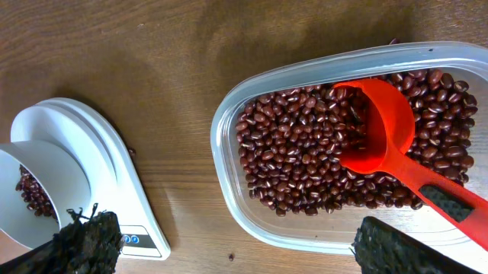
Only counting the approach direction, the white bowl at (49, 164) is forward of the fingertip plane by 12.2 cm.
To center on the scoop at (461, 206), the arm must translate right.
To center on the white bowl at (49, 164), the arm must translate left.
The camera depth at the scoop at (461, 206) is 9.6 cm.
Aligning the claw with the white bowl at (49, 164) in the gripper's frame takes 17.8 cm to the left and 4.6 cm down.
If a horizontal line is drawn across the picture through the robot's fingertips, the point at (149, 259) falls below it.
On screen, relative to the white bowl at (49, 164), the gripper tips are lower.
